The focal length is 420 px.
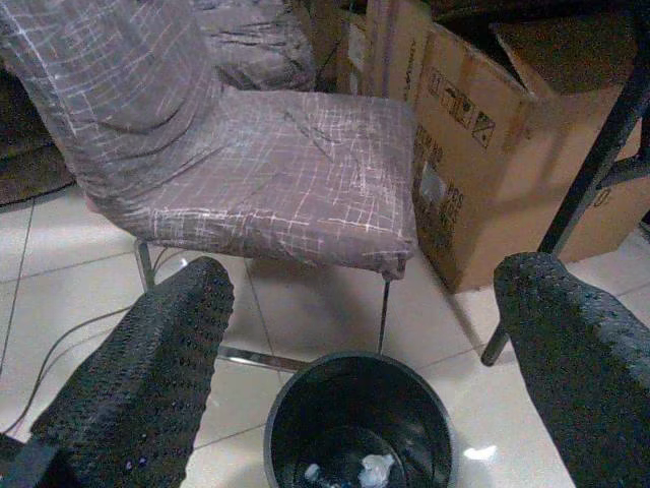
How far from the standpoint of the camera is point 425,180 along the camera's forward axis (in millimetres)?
947

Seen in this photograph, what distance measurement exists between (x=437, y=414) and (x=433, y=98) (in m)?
0.603

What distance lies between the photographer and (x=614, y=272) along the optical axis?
3.218 ft

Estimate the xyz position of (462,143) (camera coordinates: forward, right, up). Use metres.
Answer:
(0.770, 0.250, 0.189)

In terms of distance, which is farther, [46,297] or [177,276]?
[46,297]

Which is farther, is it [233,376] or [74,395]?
[233,376]

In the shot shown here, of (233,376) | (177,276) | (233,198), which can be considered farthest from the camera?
(233,376)

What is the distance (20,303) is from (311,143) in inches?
29.66

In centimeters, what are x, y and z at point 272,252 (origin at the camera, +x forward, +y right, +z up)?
(54.6, -7.4, -1.0)

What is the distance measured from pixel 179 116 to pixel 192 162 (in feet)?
0.277

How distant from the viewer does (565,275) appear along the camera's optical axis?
3.28 inches

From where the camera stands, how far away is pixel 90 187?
525mm

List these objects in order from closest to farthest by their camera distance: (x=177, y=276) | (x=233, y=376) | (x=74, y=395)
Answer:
(x=74, y=395), (x=177, y=276), (x=233, y=376)

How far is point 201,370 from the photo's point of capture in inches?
3.30

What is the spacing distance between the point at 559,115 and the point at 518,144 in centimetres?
6.7

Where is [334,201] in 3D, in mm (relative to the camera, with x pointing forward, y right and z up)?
(555, 8, 58)

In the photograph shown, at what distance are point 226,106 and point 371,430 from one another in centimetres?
62.1

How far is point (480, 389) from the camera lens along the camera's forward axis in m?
0.791

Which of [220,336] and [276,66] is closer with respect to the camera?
[220,336]

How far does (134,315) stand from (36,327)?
99.3cm

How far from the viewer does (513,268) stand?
0.095 meters

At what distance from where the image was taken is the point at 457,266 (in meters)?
0.893

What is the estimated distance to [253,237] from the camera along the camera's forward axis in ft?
1.769
